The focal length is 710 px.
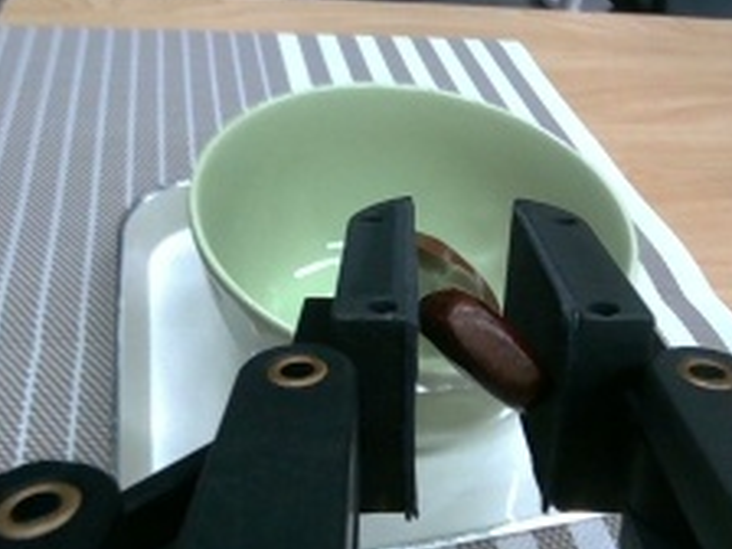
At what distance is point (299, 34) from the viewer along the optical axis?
0.41m

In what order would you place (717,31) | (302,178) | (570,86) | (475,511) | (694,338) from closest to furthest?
1. (475,511)
2. (302,178)
3. (694,338)
4. (570,86)
5. (717,31)

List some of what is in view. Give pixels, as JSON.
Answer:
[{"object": "dark brown wooden spoon", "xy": [478, 334]}, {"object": "pale green ceramic bowl", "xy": [357, 194]}]

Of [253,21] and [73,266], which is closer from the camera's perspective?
[73,266]

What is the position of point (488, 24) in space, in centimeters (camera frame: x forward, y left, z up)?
(45.4, -8.1, 16.4)

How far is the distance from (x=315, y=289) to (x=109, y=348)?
2.69 inches

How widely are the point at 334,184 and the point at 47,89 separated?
18.0 centimetres

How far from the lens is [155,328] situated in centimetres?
23.7

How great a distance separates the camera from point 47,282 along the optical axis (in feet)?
0.82

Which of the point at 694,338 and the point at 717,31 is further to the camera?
the point at 717,31

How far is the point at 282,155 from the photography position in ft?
0.73

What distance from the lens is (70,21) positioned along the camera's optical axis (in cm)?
38.8

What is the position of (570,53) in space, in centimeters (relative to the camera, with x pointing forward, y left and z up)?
(43.5, -12.9, 13.9)

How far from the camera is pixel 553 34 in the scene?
0.46 metres

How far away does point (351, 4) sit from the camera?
1.476 feet

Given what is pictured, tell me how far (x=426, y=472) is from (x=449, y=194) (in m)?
0.09

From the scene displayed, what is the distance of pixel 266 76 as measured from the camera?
1.212 ft

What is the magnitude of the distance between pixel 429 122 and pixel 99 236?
0.13 m
